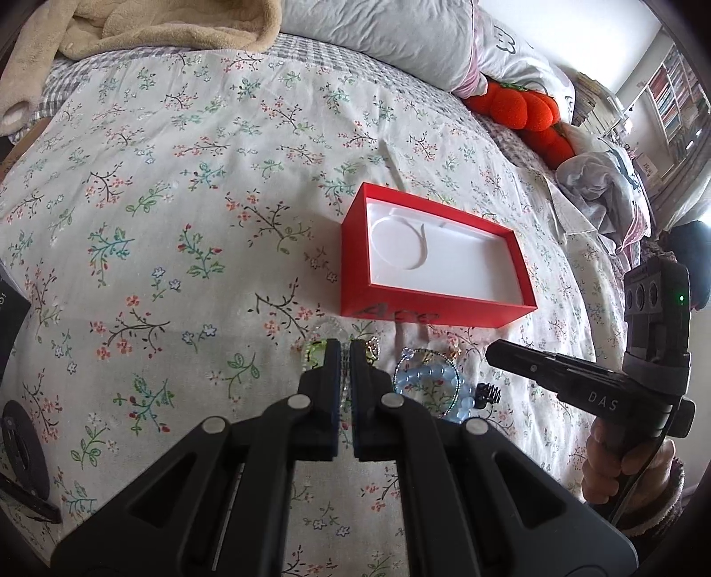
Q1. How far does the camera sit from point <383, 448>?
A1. 6.4 cm

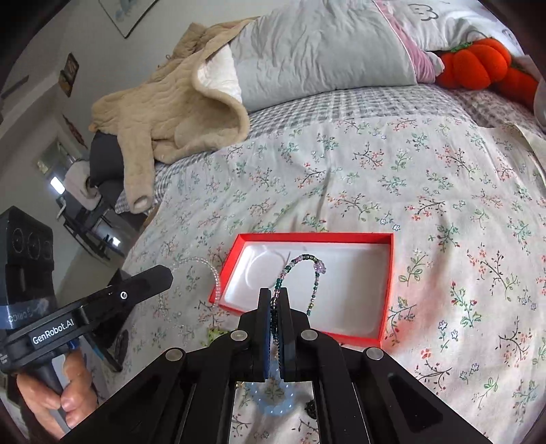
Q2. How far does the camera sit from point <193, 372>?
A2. 6.2 cm

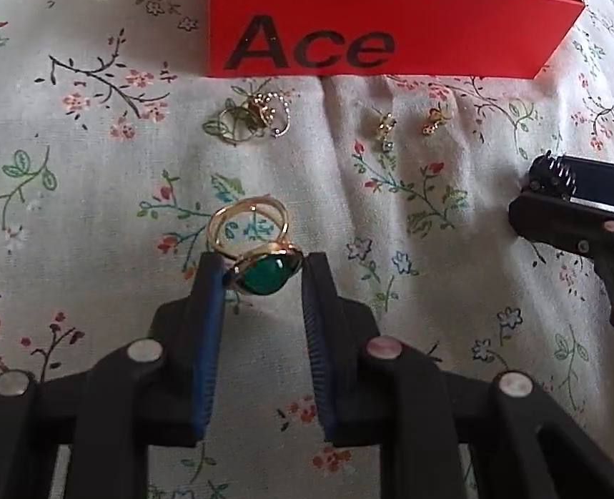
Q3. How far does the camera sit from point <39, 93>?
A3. 14.0 cm

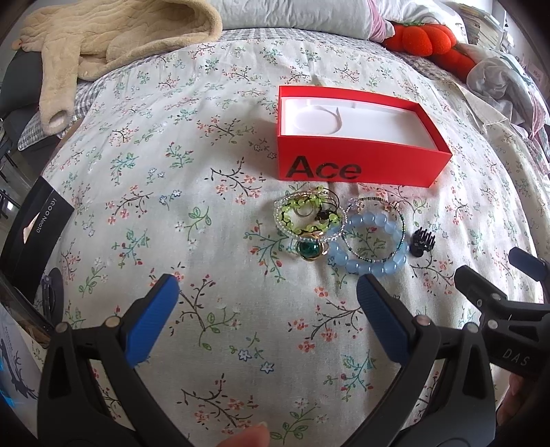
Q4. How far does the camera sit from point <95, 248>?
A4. 16.3 cm

